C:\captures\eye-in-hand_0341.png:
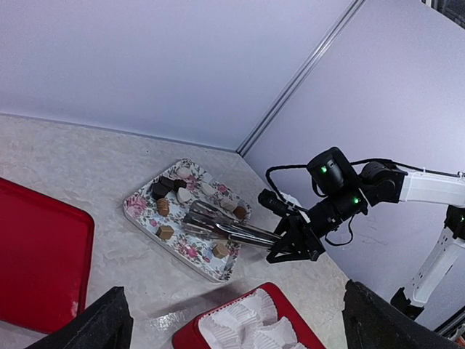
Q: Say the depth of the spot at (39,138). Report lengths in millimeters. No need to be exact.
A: approx. 371 millimeters
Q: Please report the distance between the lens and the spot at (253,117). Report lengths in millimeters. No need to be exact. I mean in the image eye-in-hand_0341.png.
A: approx. 930 millimeters
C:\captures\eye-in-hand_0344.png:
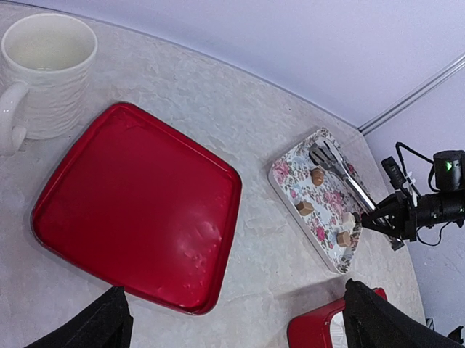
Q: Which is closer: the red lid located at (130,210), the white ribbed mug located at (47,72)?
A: the white ribbed mug
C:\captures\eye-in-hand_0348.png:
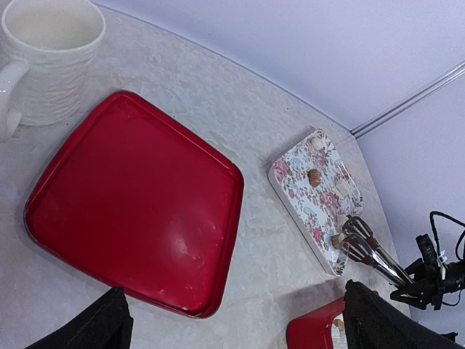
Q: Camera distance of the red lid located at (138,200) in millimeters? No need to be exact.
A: approx. 223 millimeters
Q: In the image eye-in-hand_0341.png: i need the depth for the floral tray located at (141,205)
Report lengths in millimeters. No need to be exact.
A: approx. 426 millimeters
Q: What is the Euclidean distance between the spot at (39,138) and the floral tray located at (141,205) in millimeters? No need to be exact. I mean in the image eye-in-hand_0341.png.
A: approx. 233 millimeters
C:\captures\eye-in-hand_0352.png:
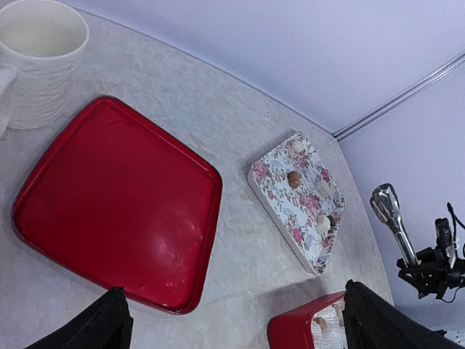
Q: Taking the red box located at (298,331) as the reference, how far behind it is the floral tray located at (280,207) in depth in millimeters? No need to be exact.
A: approx. 162 millimeters
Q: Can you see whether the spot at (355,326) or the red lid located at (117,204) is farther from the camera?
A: the red lid located at (117,204)
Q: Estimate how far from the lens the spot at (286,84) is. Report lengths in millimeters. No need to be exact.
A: approx. 626 millimeters
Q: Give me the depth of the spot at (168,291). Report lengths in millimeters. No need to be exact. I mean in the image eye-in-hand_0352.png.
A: approx. 218 millimeters
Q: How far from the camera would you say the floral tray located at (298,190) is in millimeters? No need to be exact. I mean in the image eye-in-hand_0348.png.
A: approx. 406 millimeters
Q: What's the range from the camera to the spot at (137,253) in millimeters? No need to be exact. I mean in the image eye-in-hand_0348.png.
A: approx. 200 millimeters
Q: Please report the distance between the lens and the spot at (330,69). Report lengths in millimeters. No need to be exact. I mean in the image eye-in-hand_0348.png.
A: approx. 580 millimeters
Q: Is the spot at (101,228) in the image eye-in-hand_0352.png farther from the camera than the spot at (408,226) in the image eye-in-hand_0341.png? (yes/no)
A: no
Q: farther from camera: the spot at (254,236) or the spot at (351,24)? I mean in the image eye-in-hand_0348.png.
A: the spot at (351,24)
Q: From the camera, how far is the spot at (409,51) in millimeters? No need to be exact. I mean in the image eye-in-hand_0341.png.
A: approx. 655 millimeters
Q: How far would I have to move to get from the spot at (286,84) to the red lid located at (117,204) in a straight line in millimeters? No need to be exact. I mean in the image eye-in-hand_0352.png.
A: approx. 539 millimeters
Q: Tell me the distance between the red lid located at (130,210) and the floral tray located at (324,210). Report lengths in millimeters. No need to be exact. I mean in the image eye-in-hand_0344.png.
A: approx. 321 millimeters
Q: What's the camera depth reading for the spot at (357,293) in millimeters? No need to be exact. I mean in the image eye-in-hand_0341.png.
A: approx. 83 millimeters
